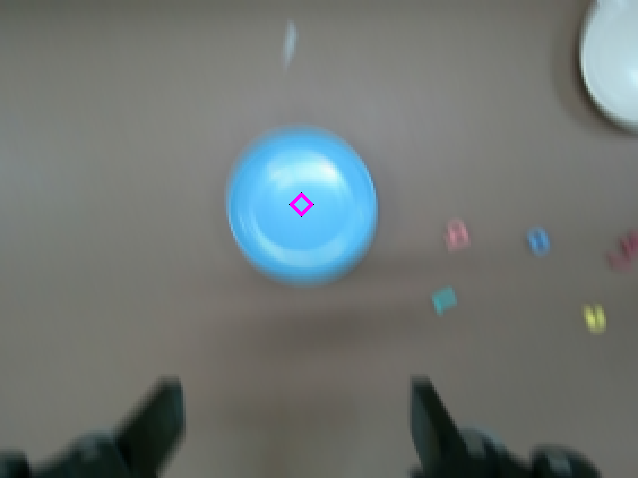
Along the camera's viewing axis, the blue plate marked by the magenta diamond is 0.530 m out.
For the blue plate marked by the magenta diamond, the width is 0.200 m.
